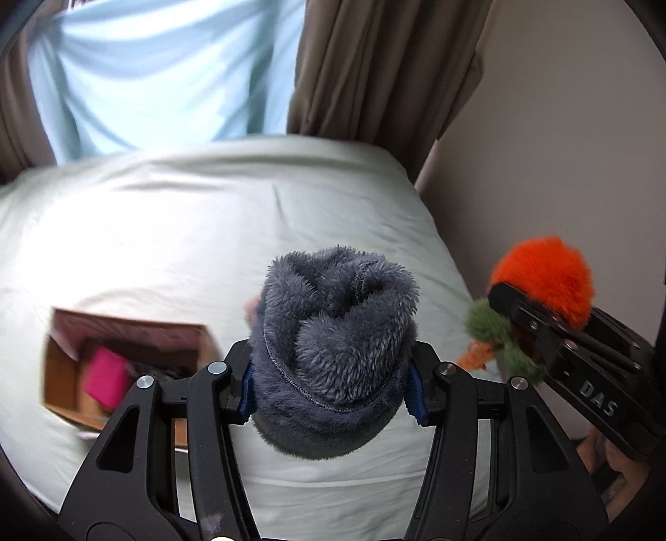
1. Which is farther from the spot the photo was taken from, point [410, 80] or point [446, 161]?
point [446, 161]
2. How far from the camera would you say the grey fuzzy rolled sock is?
7.8 centimeters
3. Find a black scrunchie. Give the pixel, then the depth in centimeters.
no black scrunchie visible
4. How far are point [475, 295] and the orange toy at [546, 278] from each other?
64.5 centimeters
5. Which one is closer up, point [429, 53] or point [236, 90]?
point [429, 53]
